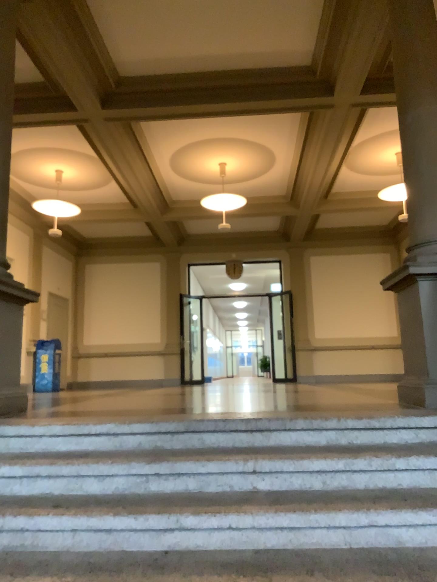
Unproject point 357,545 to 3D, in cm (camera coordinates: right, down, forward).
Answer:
(55, 103, 193)

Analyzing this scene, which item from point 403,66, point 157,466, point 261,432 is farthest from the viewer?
point 403,66

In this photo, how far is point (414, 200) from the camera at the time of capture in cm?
332

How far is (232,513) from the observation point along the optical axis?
2.05 m

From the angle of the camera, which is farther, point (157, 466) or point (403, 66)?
point (403, 66)

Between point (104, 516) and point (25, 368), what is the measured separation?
5.92ft

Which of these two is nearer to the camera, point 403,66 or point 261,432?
point 261,432

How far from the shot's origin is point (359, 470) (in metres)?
2.30

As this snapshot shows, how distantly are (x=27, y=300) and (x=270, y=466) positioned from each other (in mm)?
2266

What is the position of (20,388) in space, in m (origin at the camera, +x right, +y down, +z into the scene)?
(-1.40, 0.74, 3.48)

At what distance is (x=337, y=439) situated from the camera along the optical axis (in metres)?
2.55

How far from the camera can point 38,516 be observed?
2.05 m

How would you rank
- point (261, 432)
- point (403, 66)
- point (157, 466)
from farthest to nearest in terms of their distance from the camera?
point (403, 66) → point (261, 432) → point (157, 466)

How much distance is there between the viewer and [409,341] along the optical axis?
11.2 ft

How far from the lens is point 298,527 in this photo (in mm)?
1979

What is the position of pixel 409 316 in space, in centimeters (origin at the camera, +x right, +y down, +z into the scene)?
(135, 22, 343)

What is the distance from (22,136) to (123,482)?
326 centimetres

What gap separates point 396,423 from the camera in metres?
2.62

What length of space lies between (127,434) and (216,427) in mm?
485

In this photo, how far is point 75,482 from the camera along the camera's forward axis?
2.36 metres

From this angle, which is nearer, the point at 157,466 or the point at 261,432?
the point at 157,466

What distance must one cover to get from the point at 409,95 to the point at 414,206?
835mm

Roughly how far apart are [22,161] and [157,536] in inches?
146
